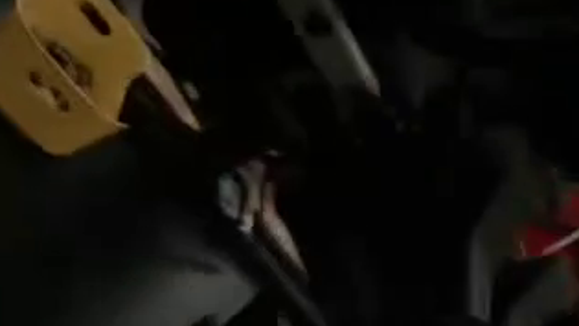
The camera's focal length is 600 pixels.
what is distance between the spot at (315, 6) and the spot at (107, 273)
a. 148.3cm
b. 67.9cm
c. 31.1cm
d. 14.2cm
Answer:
c. 31.1cm
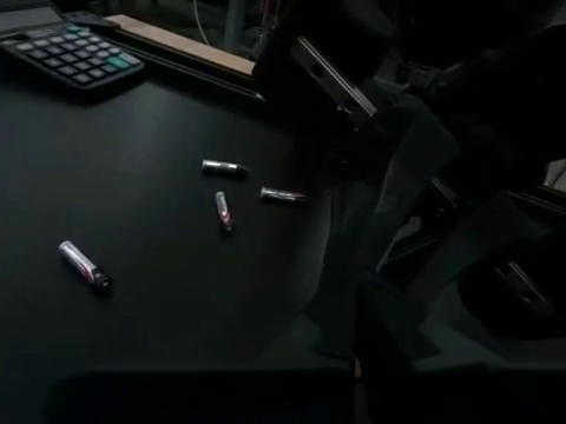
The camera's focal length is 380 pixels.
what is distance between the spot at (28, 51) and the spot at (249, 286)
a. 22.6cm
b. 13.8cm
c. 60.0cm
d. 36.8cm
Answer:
d. 36.8cm
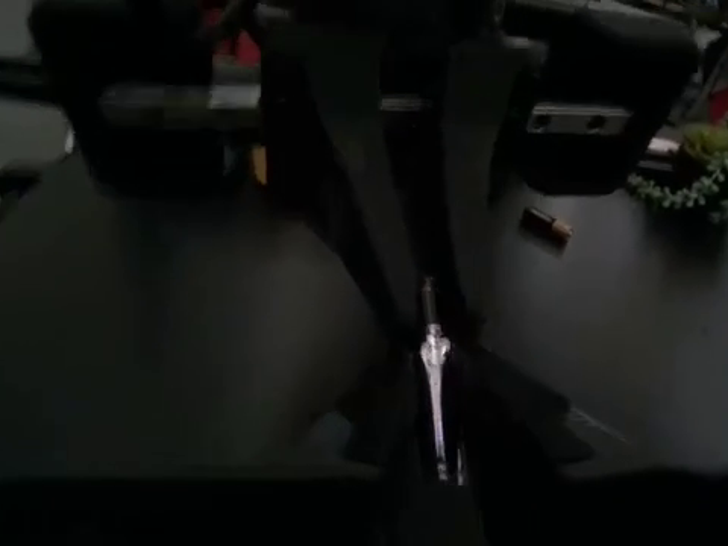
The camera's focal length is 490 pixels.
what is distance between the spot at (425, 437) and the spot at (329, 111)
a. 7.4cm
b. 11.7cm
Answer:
a. 7.4cm
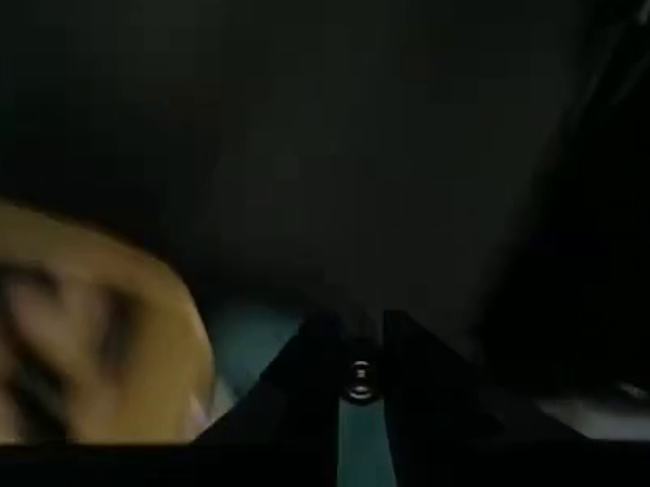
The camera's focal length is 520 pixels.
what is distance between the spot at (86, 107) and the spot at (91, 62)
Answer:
1.7cm
